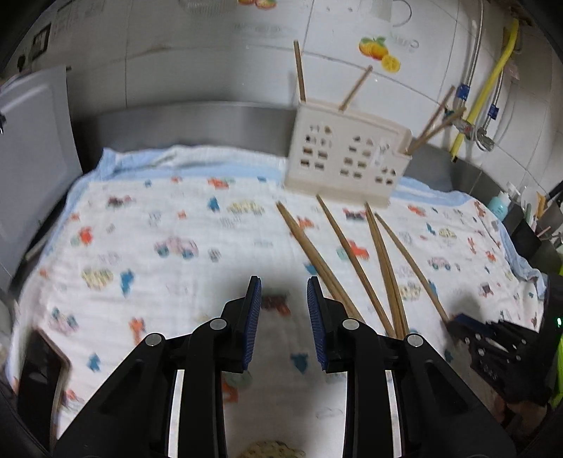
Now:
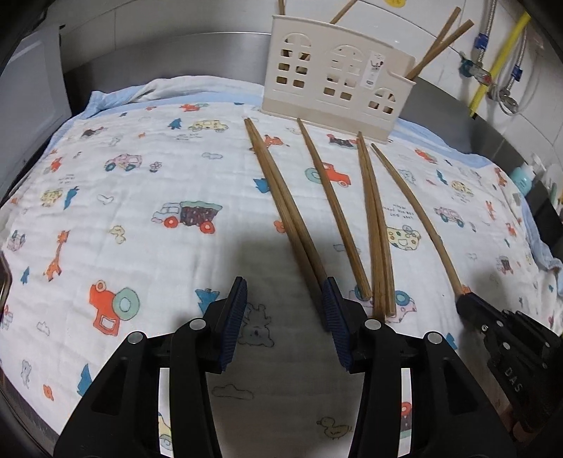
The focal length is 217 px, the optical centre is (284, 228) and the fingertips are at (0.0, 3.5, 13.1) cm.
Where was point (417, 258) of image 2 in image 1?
[419, 304]
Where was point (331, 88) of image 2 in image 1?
[346, 170]
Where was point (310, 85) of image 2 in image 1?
[329, 167]
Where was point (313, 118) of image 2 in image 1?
[330, 194]
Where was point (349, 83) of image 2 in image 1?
[361, 165]
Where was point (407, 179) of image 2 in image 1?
[406, 241]
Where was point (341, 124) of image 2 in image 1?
[352, 197]
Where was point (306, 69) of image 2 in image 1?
[326, 155]
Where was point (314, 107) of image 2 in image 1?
[331, 185]
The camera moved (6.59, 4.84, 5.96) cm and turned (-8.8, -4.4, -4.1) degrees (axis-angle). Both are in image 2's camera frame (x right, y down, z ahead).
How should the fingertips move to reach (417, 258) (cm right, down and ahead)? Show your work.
In image 1: (419, 304)
Lens distortion: too large to triangulate
Depth: about 16.0 cm
Right of the camera: about 11.4 cm
Down from the camera: about 2.6 cm
Offset = (right, down, depth) - fingertips = (11.4, 2.6, 16.0) - (0.0, 3.5, 13.1) = (11.4, -0.9, 2.9) cm
Between the fingers? no
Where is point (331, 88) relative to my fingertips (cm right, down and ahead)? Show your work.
In image 1: (346, 170)
Lens distortion: too large to triangulate
Depth: about 22.6 cm
Right of the camera: about 5.9 cm
Down from the camera: about -17.4 cm
Offset = (right, down, depth) - fingertips = (5.9, -17.4, 22.6) - (0.0, 3.5, 13.1) = (5.9, -20.9, 9.5) cm
Between the fingers? no
